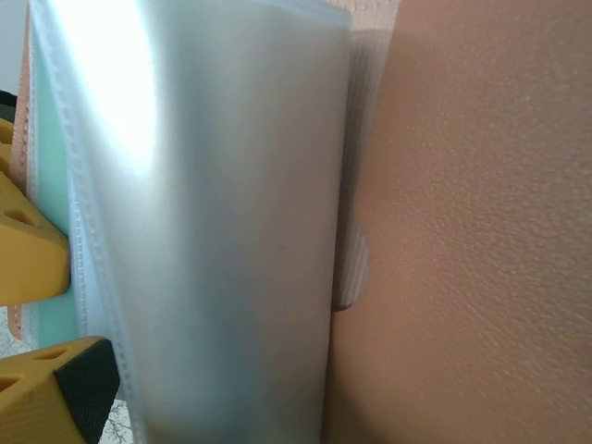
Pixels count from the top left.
Query: In which direction, leftward or rightward from the camera, would a sideways sweep of the tan leather near (481, 231) bring it into contact with the teal card near (46, 185)?
Result: Leftward
Query: Poking the tan leather near (481, 231) so it drifts toward the teal card near (46, 185): left or right side, as the camera sees it?
Result: Right
